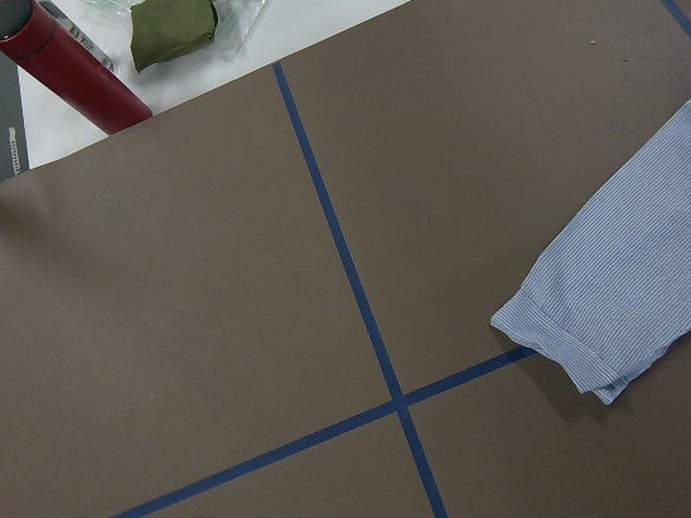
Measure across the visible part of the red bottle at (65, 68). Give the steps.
Real size ≈ 6.0 cm
Opposite edges: (49, 87), (84, 48)
Size in pixels = √((84 − 49)² + (87 − 48)²) = 52 px
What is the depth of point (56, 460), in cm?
54.8
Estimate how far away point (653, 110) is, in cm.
56.0
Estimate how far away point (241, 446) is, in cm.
52.0
